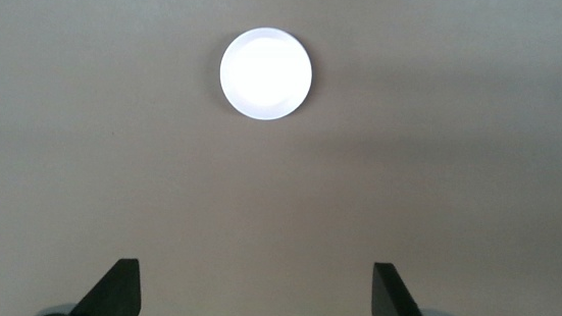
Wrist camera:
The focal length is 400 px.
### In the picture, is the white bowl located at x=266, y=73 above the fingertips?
Yes.

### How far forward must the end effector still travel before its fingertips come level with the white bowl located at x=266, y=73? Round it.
Around 40 centimetres to go.

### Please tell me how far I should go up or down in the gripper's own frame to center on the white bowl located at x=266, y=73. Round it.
Shift 11 centimetres up.

